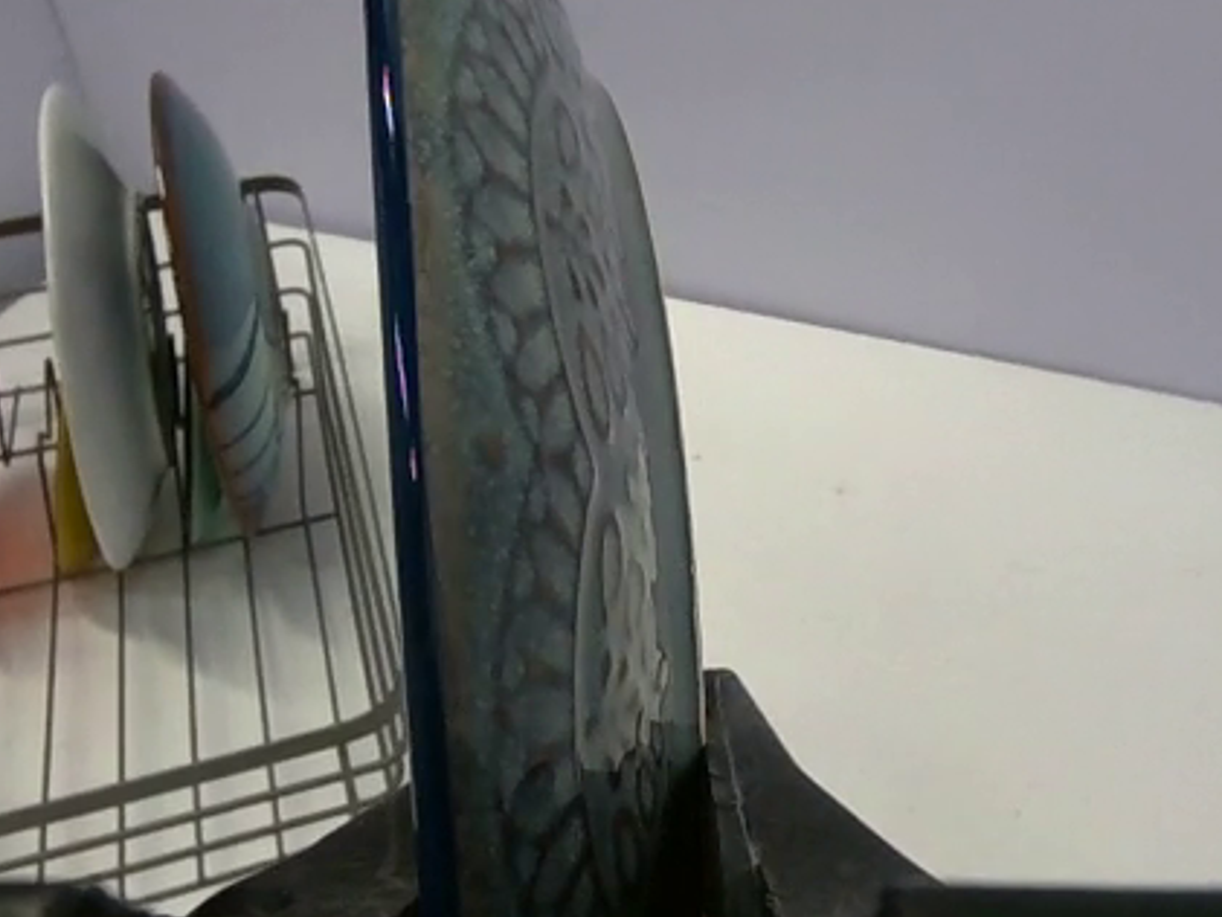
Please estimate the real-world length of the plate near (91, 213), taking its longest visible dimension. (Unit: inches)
8.0 inches
